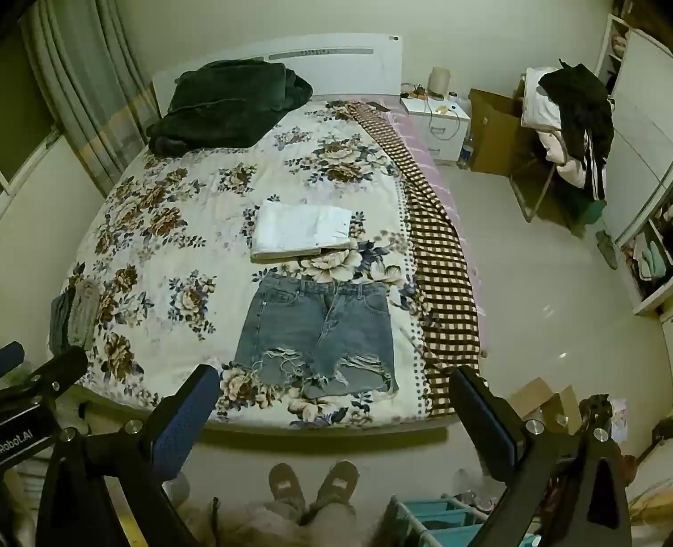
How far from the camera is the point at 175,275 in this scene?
2.971 ft

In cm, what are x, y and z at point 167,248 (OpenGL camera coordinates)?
(-69.1, 11.1, -97.6)

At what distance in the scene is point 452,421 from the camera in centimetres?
69.4

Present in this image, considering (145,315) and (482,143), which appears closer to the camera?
(145,315)

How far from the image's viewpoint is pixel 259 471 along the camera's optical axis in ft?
3.116

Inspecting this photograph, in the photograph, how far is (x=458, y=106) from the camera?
5.607 feet

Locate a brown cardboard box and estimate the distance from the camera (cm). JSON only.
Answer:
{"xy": [496, 132], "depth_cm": 163.3}

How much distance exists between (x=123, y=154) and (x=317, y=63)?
1.536m

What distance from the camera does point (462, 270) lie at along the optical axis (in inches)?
34.12

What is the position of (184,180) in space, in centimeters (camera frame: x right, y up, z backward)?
(-77.6, 48.8, -120.3)

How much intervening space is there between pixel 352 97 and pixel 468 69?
99.3 cm

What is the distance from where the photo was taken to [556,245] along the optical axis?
1.626 metres

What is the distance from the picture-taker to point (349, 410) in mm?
693

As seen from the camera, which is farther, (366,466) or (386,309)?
(366,466)

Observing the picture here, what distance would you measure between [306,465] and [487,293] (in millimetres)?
1327

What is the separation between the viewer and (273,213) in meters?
0.988

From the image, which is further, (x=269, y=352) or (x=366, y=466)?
(x=366, y=466)

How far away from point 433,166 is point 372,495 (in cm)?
154.4
